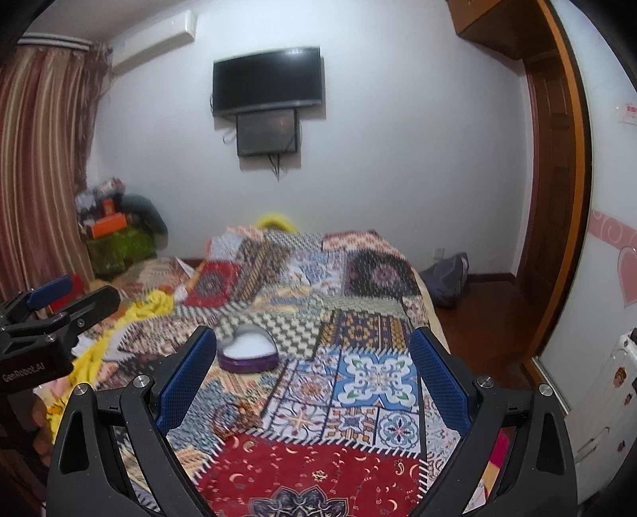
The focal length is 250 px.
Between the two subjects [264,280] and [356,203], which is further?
[356,203]

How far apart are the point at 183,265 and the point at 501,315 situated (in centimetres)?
204.5

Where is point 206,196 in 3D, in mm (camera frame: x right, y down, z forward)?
(-753, -481, 1618)

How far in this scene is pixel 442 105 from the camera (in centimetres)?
125.7

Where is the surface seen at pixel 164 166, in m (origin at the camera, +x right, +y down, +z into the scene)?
(-1.113, -0.732, 1.529)

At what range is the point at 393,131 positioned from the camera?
1.375 m

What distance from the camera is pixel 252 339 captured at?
0.413m

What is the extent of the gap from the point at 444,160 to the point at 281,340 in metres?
1.625

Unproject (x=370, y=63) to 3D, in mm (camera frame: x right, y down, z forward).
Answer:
(393, -1320, 1193)

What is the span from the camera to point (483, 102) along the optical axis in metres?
1.185

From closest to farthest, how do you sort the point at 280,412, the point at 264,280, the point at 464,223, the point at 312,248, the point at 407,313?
the point at 280,412, the point at 407,313, the point at 264,280, the point at 312,248, the point at 464,223

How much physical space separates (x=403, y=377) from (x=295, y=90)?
5.149 feet

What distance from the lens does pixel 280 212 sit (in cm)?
164.6

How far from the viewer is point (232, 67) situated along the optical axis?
1.187m

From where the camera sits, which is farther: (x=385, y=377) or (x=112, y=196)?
(x=112, y=196)

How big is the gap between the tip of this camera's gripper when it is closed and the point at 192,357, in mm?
65

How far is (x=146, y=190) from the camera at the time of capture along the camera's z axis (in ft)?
5.242

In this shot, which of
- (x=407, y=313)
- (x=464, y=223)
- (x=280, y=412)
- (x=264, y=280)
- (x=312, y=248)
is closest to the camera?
(x=280, y=412)

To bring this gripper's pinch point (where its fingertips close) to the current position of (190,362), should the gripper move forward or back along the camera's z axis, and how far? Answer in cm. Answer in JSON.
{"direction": "back", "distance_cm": 4.5}

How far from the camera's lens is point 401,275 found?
79.3 centimetres

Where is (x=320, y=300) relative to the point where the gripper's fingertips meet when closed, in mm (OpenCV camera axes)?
(26, 63, 515)

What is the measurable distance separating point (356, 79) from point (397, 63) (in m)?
0.338

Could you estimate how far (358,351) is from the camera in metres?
0.408

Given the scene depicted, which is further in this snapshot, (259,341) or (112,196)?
(112,196)

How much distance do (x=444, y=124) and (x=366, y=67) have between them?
0.653 m

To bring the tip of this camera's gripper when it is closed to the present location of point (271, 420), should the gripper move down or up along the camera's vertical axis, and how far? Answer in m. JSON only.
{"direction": "down", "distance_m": 0.166}

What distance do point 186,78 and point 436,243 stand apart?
2252mm
